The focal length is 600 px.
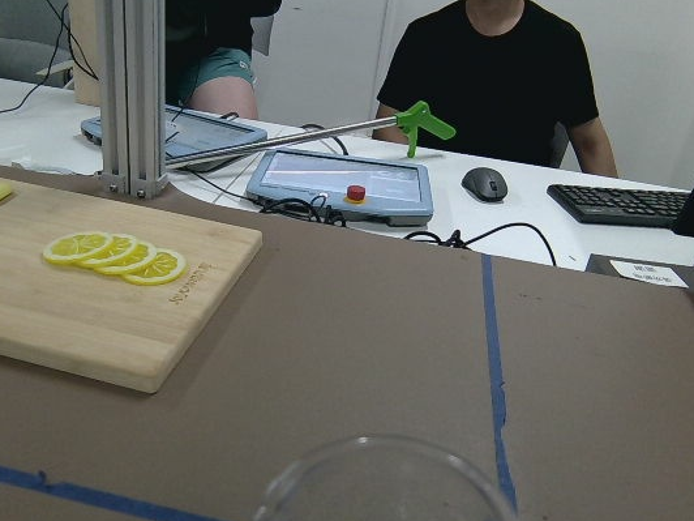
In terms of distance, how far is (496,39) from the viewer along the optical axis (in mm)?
1494

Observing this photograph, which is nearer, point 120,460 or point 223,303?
point 120,460

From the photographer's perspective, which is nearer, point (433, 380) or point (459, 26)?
point (433, 380)

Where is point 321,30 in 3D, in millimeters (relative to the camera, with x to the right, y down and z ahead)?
(-104, -940, 2437)

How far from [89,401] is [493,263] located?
425 millimetres

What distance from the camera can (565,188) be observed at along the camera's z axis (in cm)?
115.5

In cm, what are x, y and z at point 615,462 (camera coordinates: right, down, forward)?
(18.0, 13.6, 41.7)

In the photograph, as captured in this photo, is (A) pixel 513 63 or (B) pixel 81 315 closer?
(B) pixel 81 315

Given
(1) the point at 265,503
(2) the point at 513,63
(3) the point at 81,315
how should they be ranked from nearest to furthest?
1. (1) the point at 265,503
2. (3) the point at 81,315
3. (2) the point at 513,63

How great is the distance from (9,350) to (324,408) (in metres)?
0.226

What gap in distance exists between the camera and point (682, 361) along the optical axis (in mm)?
536

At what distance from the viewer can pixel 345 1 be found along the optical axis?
2372mm

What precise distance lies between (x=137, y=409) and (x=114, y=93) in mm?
365

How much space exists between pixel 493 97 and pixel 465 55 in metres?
0.128

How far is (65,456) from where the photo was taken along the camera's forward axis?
359 mm

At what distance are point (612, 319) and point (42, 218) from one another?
1.816 feet

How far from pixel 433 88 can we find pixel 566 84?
324mm

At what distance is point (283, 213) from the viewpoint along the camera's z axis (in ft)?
3.039

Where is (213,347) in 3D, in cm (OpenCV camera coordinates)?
(-10.3, 6.8, 46.5)

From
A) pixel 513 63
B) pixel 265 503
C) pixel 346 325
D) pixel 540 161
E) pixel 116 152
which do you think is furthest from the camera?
pixel 540 161

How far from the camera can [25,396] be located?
39.5 centimetres

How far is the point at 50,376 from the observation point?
1.359ft

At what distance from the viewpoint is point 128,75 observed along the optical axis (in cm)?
60.6
